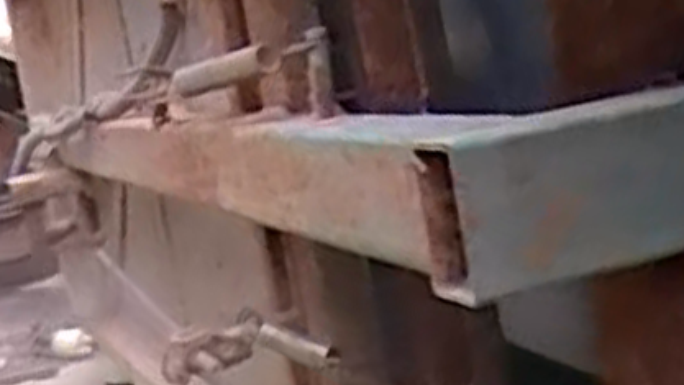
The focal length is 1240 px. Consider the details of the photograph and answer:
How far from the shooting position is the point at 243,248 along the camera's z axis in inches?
32.86

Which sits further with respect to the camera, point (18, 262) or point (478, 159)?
point (18, 262)

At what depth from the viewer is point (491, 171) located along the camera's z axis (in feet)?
1.20

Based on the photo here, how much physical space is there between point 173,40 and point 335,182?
15.78 inches

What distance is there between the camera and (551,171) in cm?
37.2

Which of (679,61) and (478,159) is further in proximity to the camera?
(679,61)

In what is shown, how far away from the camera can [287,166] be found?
0.55 m

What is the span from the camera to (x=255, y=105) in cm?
70.4

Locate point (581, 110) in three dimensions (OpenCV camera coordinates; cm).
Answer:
(7.3, -2.5, 38.8)

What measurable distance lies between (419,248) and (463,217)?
71 millimetres

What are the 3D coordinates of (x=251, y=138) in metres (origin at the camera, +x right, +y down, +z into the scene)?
(-0.043, -0.026, 0.592)

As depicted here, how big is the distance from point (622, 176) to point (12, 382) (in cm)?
118.8

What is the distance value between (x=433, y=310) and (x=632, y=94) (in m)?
0.17

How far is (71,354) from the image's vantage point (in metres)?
1.47

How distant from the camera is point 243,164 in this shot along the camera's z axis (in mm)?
611

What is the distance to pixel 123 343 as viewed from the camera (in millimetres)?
1164

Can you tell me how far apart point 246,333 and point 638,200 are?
14.48 inches

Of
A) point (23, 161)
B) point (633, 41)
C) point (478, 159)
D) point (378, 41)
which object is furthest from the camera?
point (23, 161)

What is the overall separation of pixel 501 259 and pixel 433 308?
0.17 metres

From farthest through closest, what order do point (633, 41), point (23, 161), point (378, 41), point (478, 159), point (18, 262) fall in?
point (18, 262) → point (23, 161) → point (378, 41) → point (633, 41) → point (478, 159)

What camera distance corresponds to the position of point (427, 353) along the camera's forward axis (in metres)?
0.55

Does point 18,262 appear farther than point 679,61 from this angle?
Yes

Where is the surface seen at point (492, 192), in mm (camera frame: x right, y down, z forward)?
(43, 0, 364)
